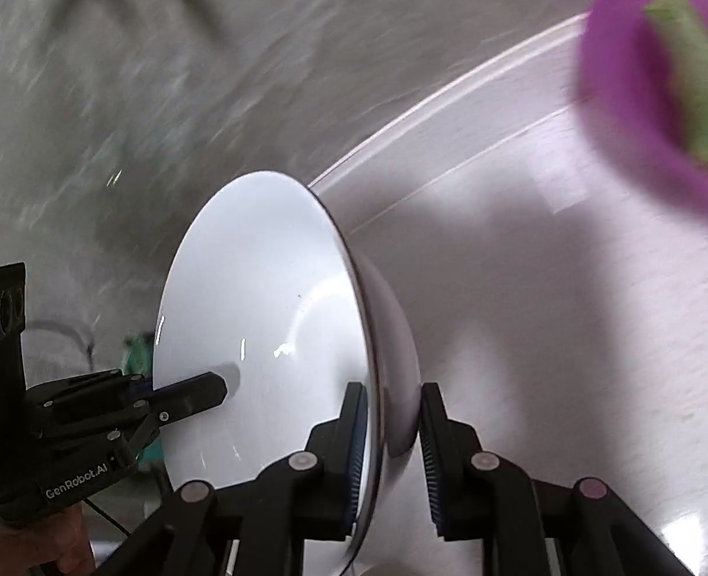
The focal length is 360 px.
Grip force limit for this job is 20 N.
Checking: how far is the spot at pixel (583,358) from my camera right now? Report lengths in mm.
about 163mm
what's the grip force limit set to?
20 N
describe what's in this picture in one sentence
A black gripper is holding a white bowl by its rim over a pale, shiny surface, with a second black gripper at the left and part of a purple container in the top right corner.
is the spot at pixel (614,271) behind the spot at pixel (465,217) depth-wise
Reply YES or NO.
NO
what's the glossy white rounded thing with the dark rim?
a bowl
Distance of the spot at pixel (410,428) from the lens? Report lengths in mm.
about 101mm
